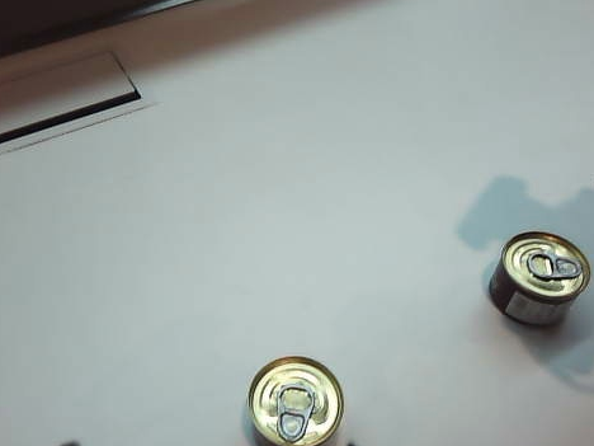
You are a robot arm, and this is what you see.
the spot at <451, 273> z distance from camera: 0.42 m
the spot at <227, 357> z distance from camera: 0.38 m
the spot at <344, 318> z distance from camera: 0.40 m
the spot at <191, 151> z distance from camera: 0.51 m
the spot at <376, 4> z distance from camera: 0.67 m
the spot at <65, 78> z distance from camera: 0.57 m
